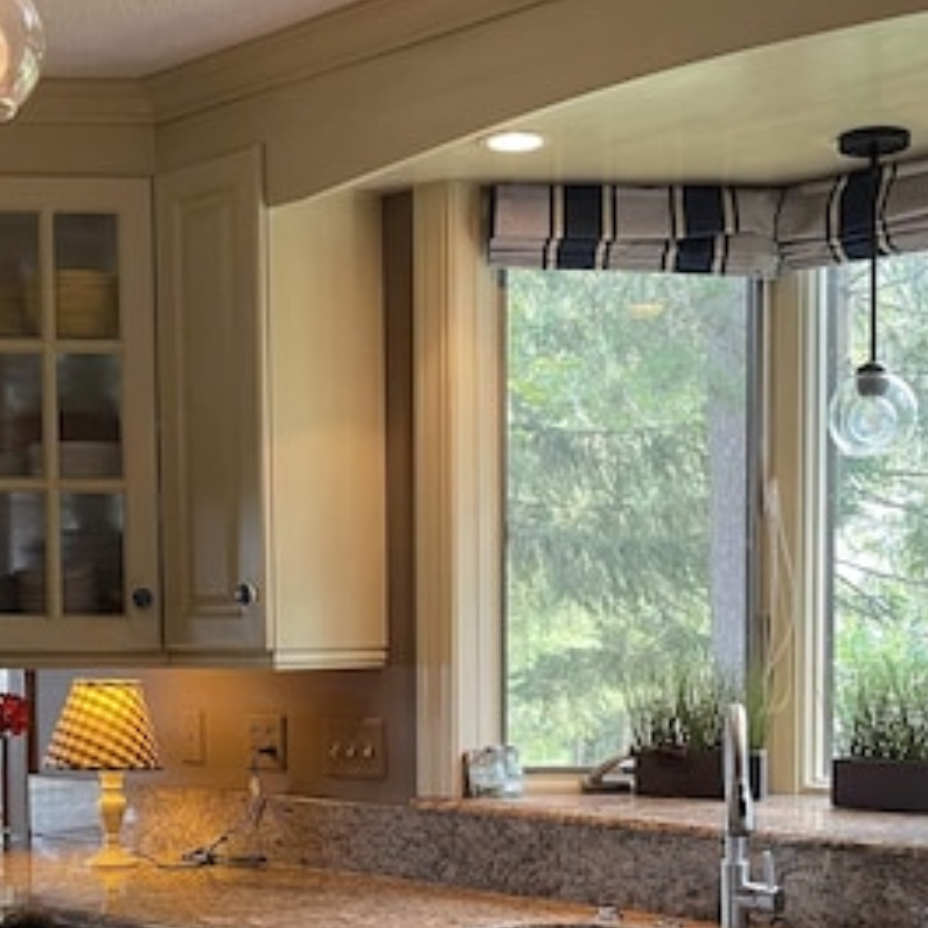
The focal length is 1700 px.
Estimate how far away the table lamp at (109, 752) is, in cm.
328.9
